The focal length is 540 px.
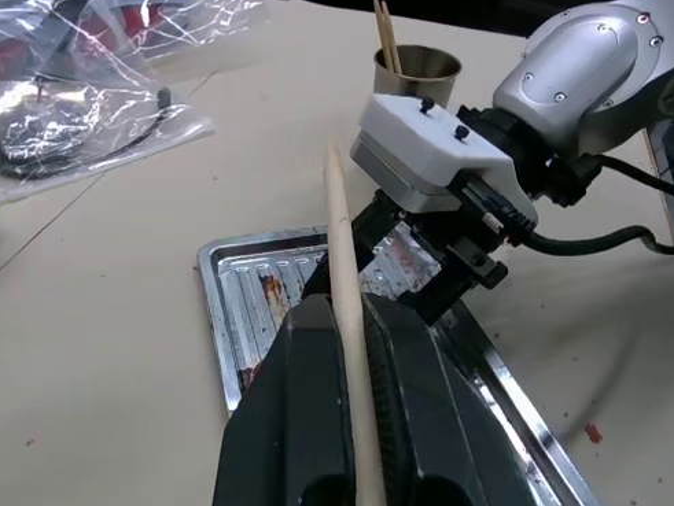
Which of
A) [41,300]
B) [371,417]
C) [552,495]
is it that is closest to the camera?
[371,417]

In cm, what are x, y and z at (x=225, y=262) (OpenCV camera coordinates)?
(-6.7, 0.6, 32.1)

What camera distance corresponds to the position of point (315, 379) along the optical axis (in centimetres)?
7.0

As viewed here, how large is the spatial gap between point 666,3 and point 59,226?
0.35m

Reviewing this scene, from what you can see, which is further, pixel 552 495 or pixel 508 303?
pixel 508 303

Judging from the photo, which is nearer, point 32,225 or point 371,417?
point 371,417

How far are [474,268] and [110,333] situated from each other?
0.608 feet

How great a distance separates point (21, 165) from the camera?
0.39 metres

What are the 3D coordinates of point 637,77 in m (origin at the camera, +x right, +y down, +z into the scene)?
(0.132, -0.077, 0.246)

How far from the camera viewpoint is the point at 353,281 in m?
0.10

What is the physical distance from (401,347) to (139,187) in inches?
13.57

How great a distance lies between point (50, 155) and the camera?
0.39m

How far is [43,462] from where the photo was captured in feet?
0.72

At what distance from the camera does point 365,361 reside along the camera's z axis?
82mm

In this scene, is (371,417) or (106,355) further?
(106,355)

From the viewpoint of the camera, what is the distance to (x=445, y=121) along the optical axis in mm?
232

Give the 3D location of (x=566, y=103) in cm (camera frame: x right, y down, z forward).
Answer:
(10.1, -6.7, 24.7)

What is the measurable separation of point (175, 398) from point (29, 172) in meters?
0.24

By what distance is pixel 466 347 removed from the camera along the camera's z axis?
0.927 feet

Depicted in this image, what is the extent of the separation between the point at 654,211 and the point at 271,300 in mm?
287

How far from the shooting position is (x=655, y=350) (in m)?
0.30

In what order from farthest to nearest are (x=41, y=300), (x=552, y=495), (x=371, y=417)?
(x=41, y=300) > (x=552, y=495) > (x=371, y=417)

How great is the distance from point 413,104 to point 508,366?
0.14 meters
